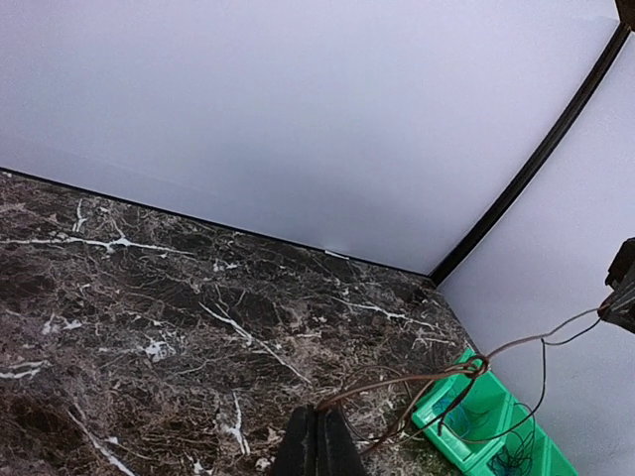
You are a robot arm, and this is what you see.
The distance from the camera to the spot at (369, 239) exceeds that to the spot at (127, 208) by 29.2cm.
Going straight from the spot at (436, 120) to the spot at (219, 293) covers 49.0cm.
distance from the spot at (212, 329) to the spot at (127, 208) is roughly 22.7cm
Taking depth into account, the spot at (545, 368) and the spot at (460, 302) are 30.4cm apart.
In this image, the depth of the spot at (460, 302) is roughly 86.7cm.
